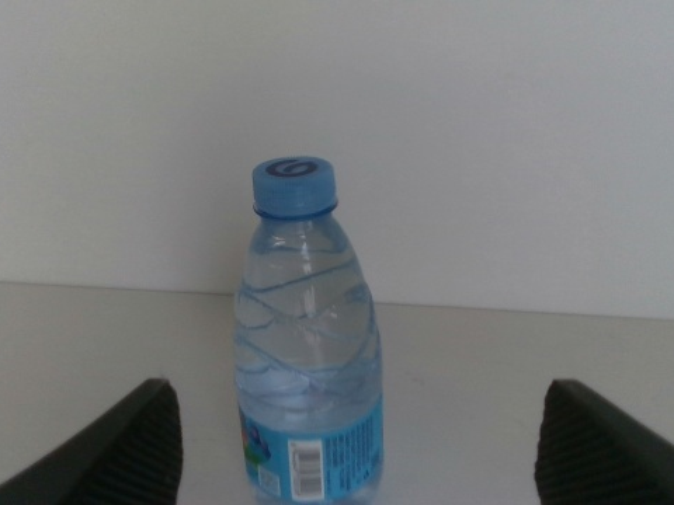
distance point x=546, y=256 and the bottle at x=305, y=379
In cm, please. Format: JSON
=> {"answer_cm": 24.0}
Tell me the distance from the camera to the bottle at x=305, y=379. In cm, please. Format: JSON
=> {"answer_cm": 25.0}
Estimate depth: point x=104, y=244. In cm, please. Format: JSON
=> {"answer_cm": 47.9}
Could you tell me how far apart point x=104, y=244 and point x=346, y=44 really are? In cm, please. Format: JSON
=> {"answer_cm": 23.6}
Which sits in front relative to the camera, point x=346, y=44 or point x=215, y=275? Format: JSON
=> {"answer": "point x=346, y=44"}
depth from camera for point x=546, y=256
In cm, please. Format: JSON
=> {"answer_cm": 42.9}
What distance is point x=75, y=142 from the camera at? In cm, please. Format: JSON
=> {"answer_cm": 44.2}
